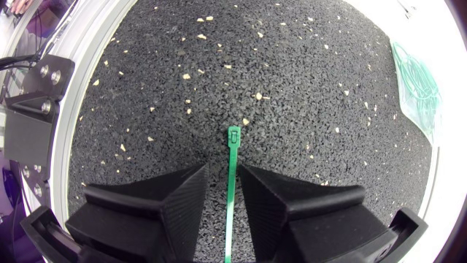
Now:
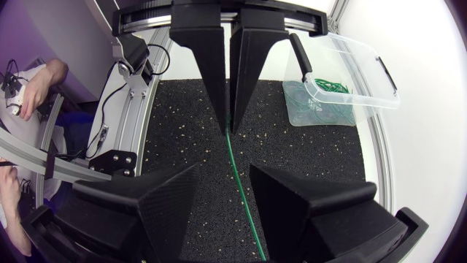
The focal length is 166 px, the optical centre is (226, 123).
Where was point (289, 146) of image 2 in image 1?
[394, 145]
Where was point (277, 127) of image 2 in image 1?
[388, 103]
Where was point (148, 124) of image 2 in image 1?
[132, 8]
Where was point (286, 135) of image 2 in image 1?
[394, 124]
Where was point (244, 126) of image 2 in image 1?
[348, 70]
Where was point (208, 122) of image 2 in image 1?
[275, 28]
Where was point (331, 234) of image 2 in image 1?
on the gripper
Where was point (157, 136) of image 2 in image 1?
[139, 31]
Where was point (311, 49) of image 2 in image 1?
out of view
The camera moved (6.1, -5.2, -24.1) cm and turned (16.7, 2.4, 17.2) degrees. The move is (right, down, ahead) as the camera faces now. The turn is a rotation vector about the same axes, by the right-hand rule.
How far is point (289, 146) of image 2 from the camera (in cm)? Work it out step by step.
Same point in image 1: (394, 145)
Lens distortion: too large to triangulate
Depth ≈ 36.8 cm
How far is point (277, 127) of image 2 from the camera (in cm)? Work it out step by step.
Same point in image 1: (388, 103)
Lens distortion: too large to triangulate
Depth ≈ 38.8 cm
